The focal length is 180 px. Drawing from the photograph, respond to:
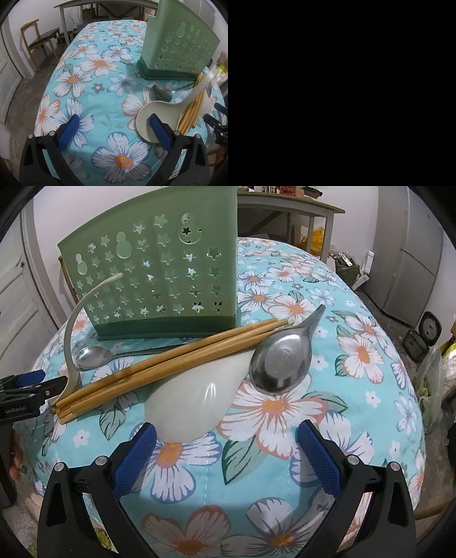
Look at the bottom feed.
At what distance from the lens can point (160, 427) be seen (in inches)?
4.59

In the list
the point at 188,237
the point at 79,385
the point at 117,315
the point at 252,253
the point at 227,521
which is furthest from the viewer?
the point at 252,253

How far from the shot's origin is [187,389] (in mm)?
136

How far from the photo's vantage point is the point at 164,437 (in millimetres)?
112

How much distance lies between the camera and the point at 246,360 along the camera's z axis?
0.151 m

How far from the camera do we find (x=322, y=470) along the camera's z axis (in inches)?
2.86

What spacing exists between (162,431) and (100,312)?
0.549 ft

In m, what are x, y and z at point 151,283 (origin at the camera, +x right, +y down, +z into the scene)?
(-0.070, -0.087, 0.139)

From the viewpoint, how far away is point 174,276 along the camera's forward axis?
135 mm

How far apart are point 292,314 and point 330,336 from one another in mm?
54

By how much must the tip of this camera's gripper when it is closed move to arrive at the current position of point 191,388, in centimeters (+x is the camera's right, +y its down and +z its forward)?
(-2.9, -2.6, 0.7)

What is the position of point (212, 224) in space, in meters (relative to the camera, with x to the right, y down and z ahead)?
(-0.010, -0.113, 0.096)

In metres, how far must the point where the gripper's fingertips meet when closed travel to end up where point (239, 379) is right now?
0.036

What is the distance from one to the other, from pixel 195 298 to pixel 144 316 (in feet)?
0.209

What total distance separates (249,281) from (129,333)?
196mm

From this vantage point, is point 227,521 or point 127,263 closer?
point 227,521

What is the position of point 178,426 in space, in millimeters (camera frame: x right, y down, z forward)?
(-33, 36, 117)

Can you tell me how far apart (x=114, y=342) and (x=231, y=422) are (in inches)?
6.58

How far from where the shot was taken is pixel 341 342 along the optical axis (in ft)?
0.531

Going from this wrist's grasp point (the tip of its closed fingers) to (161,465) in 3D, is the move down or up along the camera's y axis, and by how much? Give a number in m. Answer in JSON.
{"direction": "down", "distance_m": 0.023}

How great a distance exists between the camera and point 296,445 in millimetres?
105

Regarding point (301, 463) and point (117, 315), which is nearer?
point (301, 463)

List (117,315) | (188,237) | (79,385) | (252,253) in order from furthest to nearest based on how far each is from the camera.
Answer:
(252,253) → (117,315) → (79,385) → (188,237)

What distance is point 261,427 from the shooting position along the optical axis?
0.375ft

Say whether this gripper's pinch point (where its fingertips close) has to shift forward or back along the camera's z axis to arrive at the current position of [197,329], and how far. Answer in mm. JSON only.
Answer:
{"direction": "forward", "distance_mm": 51}

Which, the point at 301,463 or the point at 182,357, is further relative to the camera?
the point at 182,357

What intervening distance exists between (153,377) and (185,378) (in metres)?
0.028
